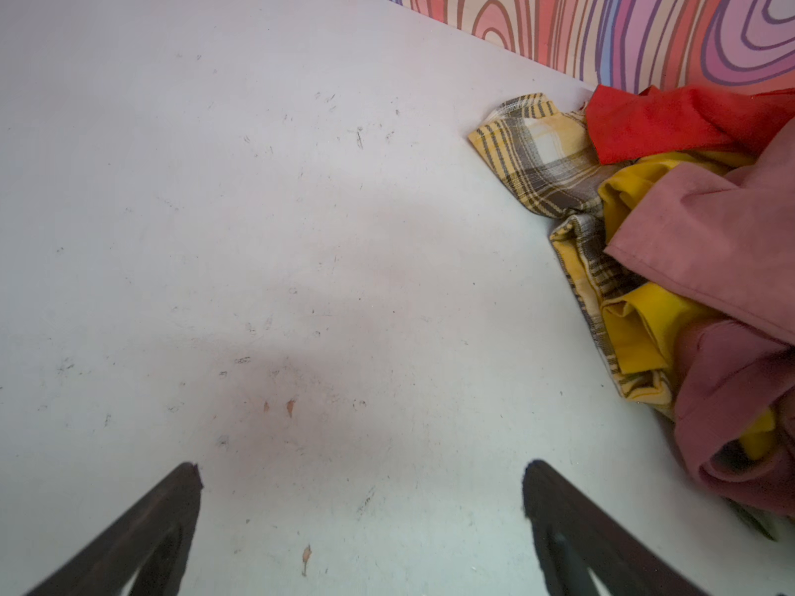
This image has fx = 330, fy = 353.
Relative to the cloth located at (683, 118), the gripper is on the left.
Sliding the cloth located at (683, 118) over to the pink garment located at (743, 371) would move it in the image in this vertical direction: down.
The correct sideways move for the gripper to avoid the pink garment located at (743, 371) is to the left.
